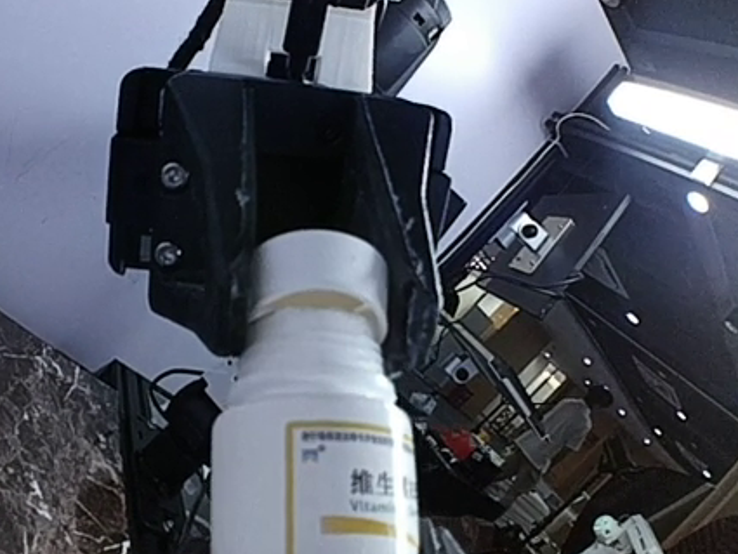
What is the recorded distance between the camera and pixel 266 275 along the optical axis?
0.332ft

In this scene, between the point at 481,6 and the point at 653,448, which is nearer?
the point at 481,6

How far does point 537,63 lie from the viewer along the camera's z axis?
86.4 cm

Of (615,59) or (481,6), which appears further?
(615,59)

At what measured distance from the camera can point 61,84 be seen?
621mm

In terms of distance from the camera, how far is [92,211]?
2.306ft

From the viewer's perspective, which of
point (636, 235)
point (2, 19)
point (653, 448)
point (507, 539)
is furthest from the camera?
point (653, 448)

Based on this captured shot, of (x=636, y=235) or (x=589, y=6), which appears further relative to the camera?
(x=636, y=235)

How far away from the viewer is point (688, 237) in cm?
407.3

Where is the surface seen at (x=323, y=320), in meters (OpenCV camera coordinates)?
(-0.008, 0.007, 0.100)

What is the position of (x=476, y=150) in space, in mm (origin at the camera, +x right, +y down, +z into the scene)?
(167, -191, 890)

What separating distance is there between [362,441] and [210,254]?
0.041 m

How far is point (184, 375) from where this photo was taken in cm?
86.5

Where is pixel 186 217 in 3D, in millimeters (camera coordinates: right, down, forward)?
(-47, -15, 149)

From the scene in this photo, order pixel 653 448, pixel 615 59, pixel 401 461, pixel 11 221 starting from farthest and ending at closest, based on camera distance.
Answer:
pixel 653 448, pixel 615 59, pixel 11 221, pixel 401 461

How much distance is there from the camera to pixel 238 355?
10.3 cm

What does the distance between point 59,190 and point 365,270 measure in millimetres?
695

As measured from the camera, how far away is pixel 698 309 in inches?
175.06

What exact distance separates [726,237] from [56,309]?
13.936 ft

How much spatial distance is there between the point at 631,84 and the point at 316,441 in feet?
2.698

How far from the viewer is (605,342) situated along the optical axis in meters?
5.866

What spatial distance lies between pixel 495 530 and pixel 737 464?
2.059 m

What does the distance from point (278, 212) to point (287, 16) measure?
0.057 meters
